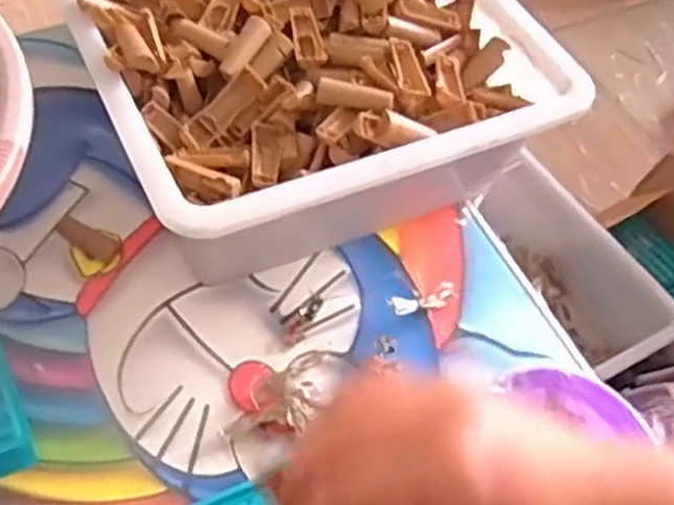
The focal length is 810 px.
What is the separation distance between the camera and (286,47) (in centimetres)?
56.3

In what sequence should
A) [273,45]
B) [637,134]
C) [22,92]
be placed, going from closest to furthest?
[22,92]
[273,45]
[637,134]

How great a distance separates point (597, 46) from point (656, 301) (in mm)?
829

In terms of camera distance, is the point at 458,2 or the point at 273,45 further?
the point at 458,2

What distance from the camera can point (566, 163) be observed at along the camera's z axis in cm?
145.2

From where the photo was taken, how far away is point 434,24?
61.3 cm

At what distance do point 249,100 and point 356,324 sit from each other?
177mm

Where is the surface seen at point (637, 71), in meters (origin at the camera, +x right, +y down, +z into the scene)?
(0.573, -0.350, 1.616)

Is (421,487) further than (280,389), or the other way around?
(280,389)

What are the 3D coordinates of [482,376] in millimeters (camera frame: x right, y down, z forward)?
(99, 86, 577)

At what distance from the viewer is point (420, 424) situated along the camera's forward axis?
308 millimetres

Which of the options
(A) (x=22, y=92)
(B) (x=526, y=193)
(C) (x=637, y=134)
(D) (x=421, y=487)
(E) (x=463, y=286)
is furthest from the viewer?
(C) (x=637, y=134)

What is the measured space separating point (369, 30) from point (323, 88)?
0.254ft

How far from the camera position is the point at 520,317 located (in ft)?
2.029

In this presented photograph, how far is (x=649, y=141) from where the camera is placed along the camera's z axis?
60.50 inches

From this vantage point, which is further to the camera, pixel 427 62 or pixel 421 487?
pixel 427 62

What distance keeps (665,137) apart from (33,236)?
127.0cm

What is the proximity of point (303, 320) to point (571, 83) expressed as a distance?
25.3 centimetres

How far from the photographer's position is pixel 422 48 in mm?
617

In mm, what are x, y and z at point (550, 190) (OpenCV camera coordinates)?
(267, -79, 1052)

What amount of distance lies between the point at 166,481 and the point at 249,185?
0.192 meters

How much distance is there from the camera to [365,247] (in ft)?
2.052

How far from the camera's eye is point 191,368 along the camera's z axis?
54.5cm
